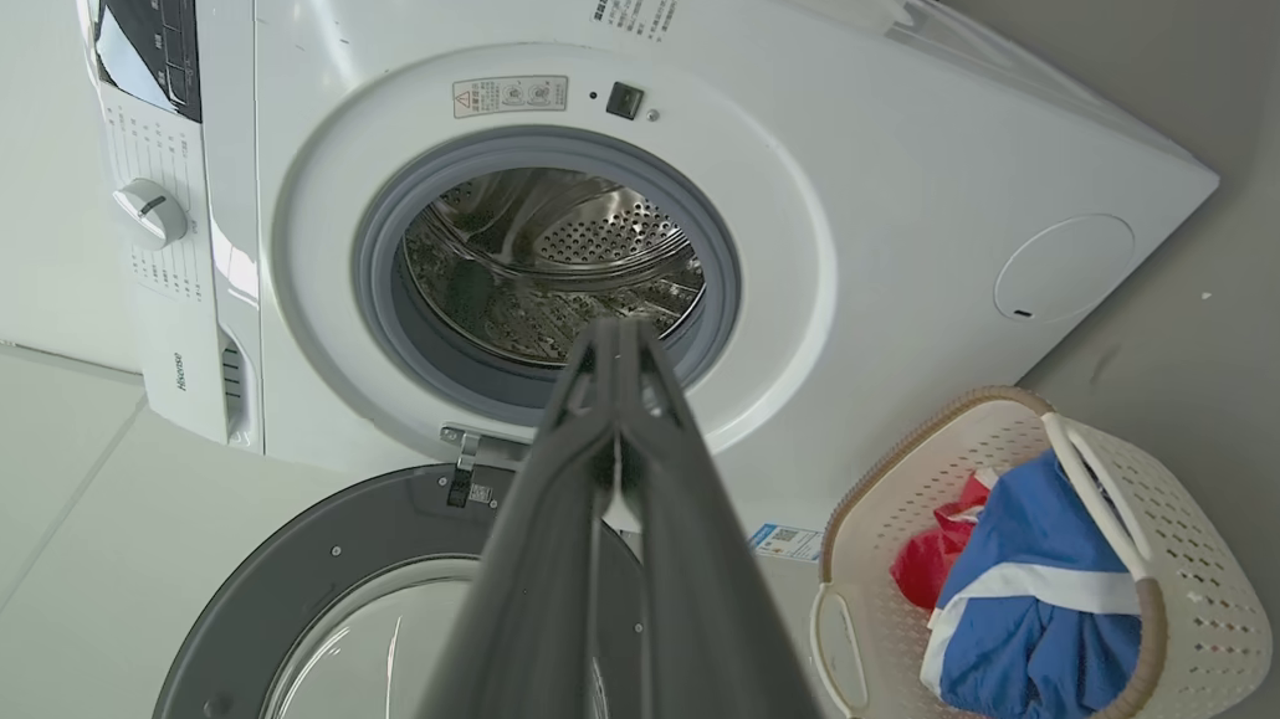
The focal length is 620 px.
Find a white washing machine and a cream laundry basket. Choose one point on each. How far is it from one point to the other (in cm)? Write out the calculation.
White washing machine: at (510, 106), depth: about 42.8 cm
Cream laundry basket: at (1206, 627), depth: about 33.0 cm
Offset in the image plane: about 52.1 cm
Depth offset = 42.8 - 33.0 = 9.8 cm
Total distance = sqrt(offset in the image plane^2 + depth offset^2) = sqrt(52.1^2 + 9.8^2) = 53.0 cm
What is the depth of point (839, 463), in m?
0.660
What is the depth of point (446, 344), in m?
0.635
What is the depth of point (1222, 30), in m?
0.495
